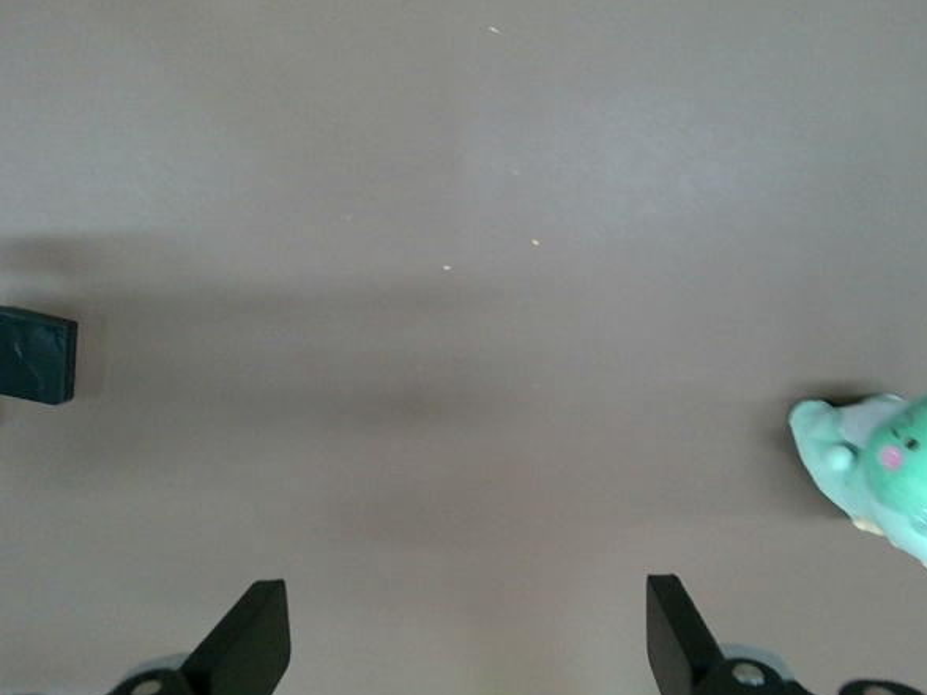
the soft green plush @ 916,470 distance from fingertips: 0.387 m
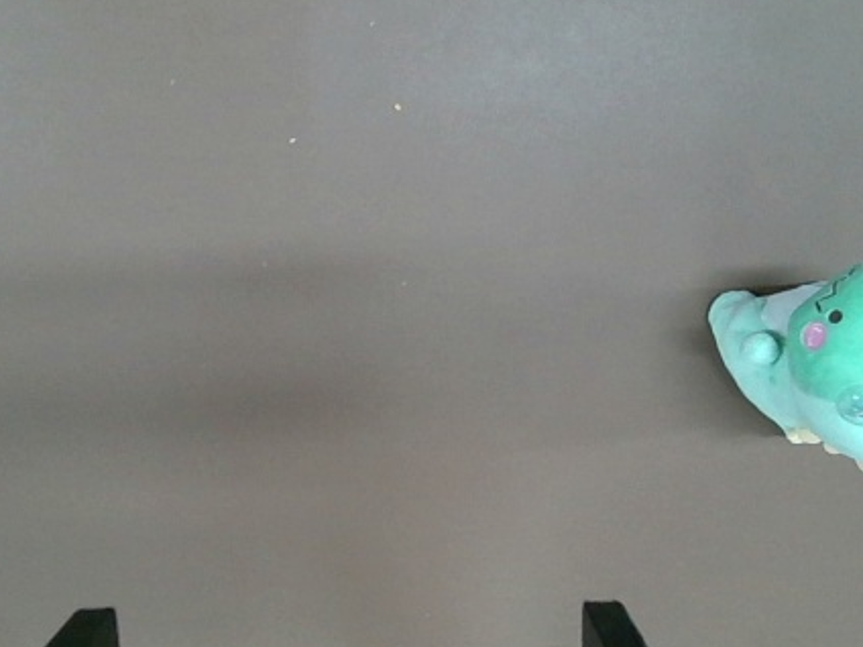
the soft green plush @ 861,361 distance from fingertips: 0.406 m
